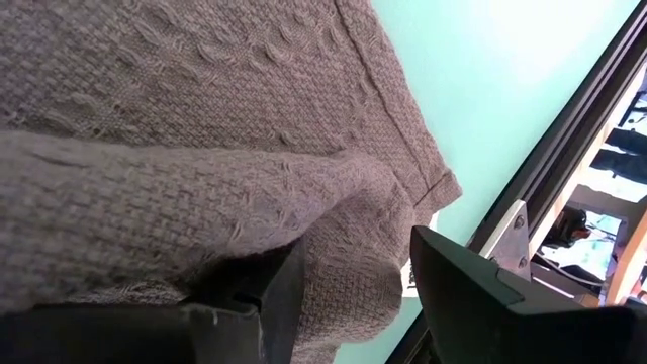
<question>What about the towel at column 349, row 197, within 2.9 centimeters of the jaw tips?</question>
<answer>yes</answer>
